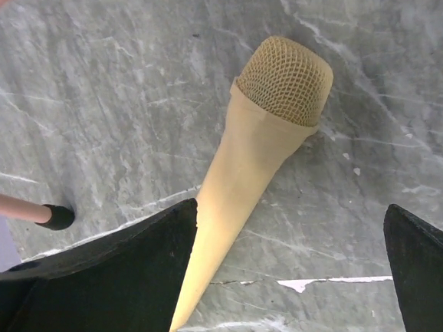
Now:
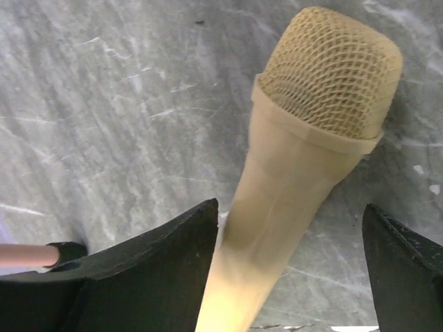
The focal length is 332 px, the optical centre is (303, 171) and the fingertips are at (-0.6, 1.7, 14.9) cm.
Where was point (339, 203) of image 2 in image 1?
[289, 179]
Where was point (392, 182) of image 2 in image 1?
[328, 164]
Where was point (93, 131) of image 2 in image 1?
[96, 111]
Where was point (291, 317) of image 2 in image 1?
[246, 273]
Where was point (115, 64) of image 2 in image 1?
[123, 59]
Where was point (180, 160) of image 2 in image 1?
[168, 140]
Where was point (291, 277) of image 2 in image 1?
[249, 239]
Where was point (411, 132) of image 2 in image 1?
[342, 128]
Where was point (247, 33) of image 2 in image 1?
[231, 47]
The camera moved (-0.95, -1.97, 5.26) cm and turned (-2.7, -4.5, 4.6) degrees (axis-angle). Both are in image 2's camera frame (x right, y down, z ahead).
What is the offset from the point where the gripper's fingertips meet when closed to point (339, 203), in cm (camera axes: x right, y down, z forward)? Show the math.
Same point in image 1: (289, 179)
Lens distortion: small
Corrected for the turn = (289, 179) rotated by (2.7, 4.5, -4.6) degrees = (315, 163)
Shift in y = 163 - 203 = -40 px
Pixels from centre = 163 - 171 = -8 px
Depth = (focal length * move down - pixels from centre * move ahead) / shift = (332 * (-1.97) - (-8) * 5.26) / (-40) = (-654.04 - (-42.08)) / (-40) = -611.96 / (-40) = 15.3 cm
Right of the camera = (x - centre x) * depth / focal length = (339 - 303) * 15.3 / 332 = 1.7 cm
Down from the camera = (y - centre y) * depth / focal length = (203 - 171) * 15.3 / 332 = 1.5 cm
Offset = (right, down, depth) - fingertips = (1.7, 1.5, 15.3) - (-0.6, 1.7, 14.9) = (2.3, -0.2, 0.4) cm
If I closed now, would that point be between the fingertips? maybe
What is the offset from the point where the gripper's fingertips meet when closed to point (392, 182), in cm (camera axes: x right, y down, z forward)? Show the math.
Same point in image 1: (328, 164)
Lens distortion: small
Corrected for the turn = (328, 164) rotated by (2.7, 4.5, -4.6) degrees = (353, 145)
Shift in x = 353 - 392 = -39 px
Pixels from centre = 353 - 303 = 50 px
Depth = (focal length * move right - pixels from centre * move ahead) / shift = (332 * (-0.95) - 50 * 5.26) / (-39) = (-315.4 - 263) / (-39) = -578.4 / (-39) = 14.8 cm
Right of the camera = (x - centre x) * depth / focal length = (392 - 303) * 14.8 / 332 = 4.0 cm
Down from the camera = (y - centre y) * depth / focal length = (182 - 171) * 14.8 / 332 = 0.5 cm
Offset = (right, down, depth) - fingertips = (4.0, 0.5, 14.8) - (-0.6, 1.7, 14.9) = (4.6, -1.2, -0.1) cm
If I closed now, would that point be between the fingertips? maybe
